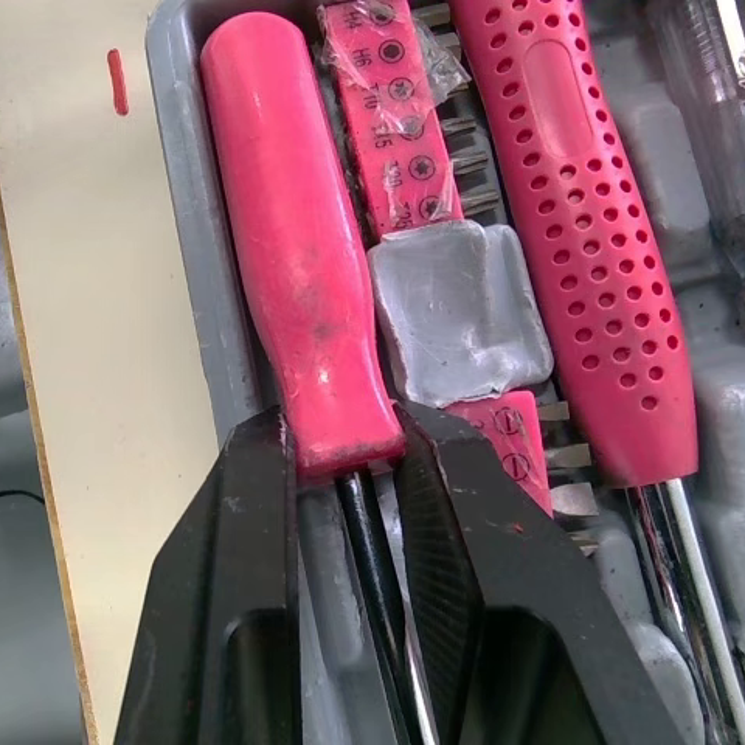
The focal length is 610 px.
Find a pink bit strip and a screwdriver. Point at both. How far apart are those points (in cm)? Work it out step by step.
Pink bit strip: at (388, 115), depth ≈ 10.4 cm
Screwdriver: at (576, 233), depth ≈ 10.1 cm
Gap in the image plane ≈ 3.8 cm
Depth gap = 10.4 − 10.1 = 0.3 cm
Total distance = √(gap in the image plane² + depth gap²) = √(3.8² + 0.3²) = 3.8 cm
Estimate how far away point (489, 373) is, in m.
0.100
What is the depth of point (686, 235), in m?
0.103
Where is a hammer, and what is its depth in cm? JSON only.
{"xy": [297, 264], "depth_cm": 9.4}
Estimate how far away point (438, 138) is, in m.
0.103
